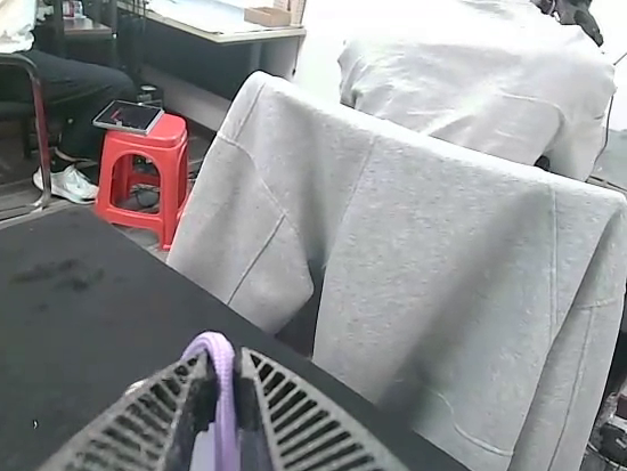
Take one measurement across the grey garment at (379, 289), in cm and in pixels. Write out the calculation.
Real size ≈ 58.8 cm
Edges: (182, 223), (608, 366)
Apparent size = √((608 - 182)² + (366 - 223)²) = 449 px
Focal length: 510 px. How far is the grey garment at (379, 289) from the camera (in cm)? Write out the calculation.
Depth = focal length · real size / apparent size = 510 · 58.8 / 449 = 66.8 cm
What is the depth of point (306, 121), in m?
0.637
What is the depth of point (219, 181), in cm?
73.6
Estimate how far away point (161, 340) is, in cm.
59.8
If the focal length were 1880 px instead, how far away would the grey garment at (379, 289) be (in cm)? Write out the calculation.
Depth = focal length · real size / apparent size = 1880 · 58.8 / 449 = 246.2 cm
